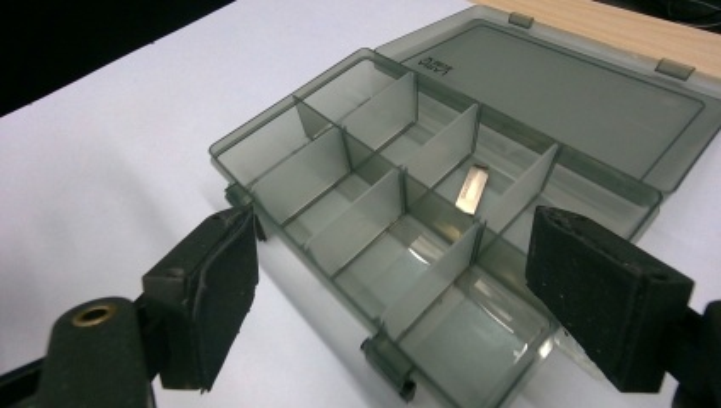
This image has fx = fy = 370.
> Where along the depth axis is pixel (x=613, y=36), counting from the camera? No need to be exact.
In this image, the depth of pixel (x=613, y=36) is roughly 31 centimetres.
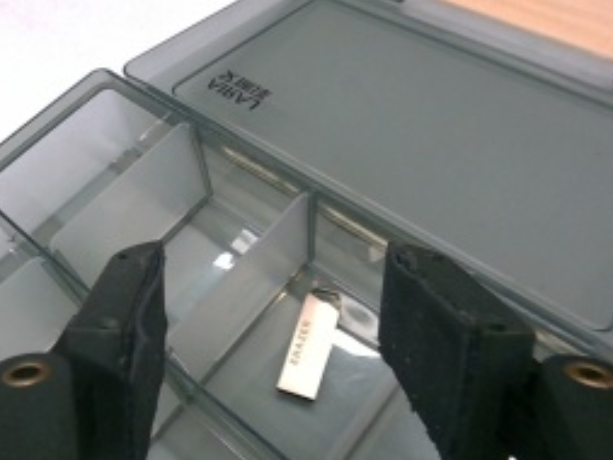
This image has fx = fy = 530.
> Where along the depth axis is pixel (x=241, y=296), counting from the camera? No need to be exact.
In this image, the depth of pixel (x=241, y=296) is roughly 15 centimetres.
